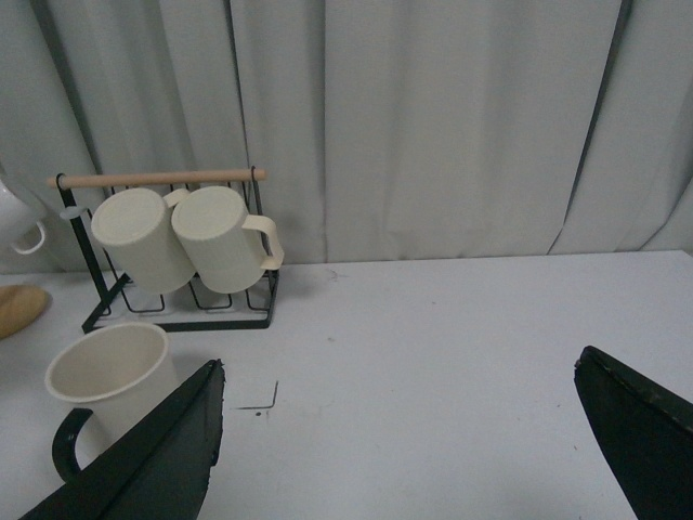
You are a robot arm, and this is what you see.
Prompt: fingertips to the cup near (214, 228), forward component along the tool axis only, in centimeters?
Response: Approx. 31.1 cm

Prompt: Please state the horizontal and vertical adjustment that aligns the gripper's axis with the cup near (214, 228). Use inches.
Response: 5.5 in left, then 4.4 in down

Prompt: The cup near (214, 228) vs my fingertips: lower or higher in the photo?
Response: Higher

